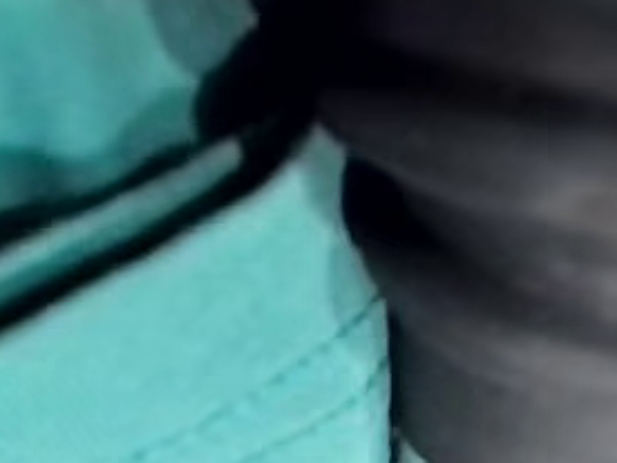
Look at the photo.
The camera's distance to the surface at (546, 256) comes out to 5.1 cm.
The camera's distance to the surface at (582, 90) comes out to 4.7 cm.
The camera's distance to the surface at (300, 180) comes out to 5.7 cm.
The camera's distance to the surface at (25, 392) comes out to 5.1 cm.
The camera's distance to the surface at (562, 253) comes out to 5.1 cm.
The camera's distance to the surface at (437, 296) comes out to 5.6 cm.
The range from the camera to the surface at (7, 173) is 5.3 cm.
